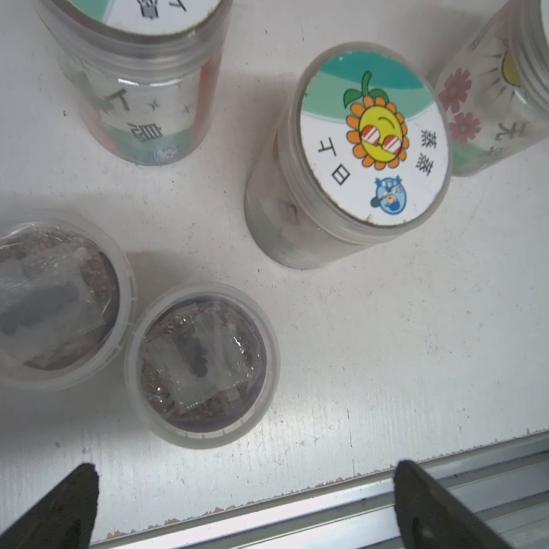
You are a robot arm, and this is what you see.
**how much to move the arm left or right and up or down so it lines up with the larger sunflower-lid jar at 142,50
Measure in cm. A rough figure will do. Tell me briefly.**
3 cm to the left and 11 cm up should do it.

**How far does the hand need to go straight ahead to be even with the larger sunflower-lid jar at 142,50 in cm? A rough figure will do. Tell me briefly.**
The larger sunflower-lid jar at 142,50: 8 cm.

